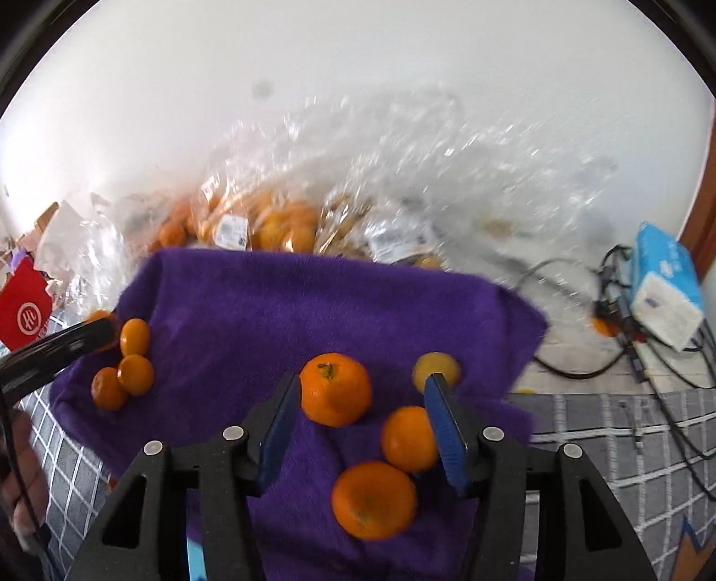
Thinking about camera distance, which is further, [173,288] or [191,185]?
[191,185]

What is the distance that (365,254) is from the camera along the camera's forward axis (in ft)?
0.744

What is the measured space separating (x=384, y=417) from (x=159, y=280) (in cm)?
26.4

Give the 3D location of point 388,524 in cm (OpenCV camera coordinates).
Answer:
(1.3, 10.5, 9.4)

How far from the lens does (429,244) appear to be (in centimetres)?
21.9

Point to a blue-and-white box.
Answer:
(667, 288)

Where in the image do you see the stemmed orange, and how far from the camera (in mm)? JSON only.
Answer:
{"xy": [335, 388], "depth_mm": 140}

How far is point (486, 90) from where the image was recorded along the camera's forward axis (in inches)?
8.57

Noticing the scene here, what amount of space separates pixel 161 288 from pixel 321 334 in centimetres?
19.2

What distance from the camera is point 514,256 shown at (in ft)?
0.759

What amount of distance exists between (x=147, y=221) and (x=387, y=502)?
1.297 ft

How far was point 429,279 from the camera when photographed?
0.192m

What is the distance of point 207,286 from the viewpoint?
9.62 inches

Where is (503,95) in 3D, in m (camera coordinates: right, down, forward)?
(0.150, -0.208, 0.215)

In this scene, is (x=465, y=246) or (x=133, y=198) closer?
(x=465, y=246)

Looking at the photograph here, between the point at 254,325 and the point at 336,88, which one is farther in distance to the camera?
the point at 336,88

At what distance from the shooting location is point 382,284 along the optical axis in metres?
0.203

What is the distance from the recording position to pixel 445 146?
0.717 ft

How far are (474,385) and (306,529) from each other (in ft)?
0.403

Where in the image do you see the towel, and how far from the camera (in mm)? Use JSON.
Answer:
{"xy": [311, 311], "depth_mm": 218}
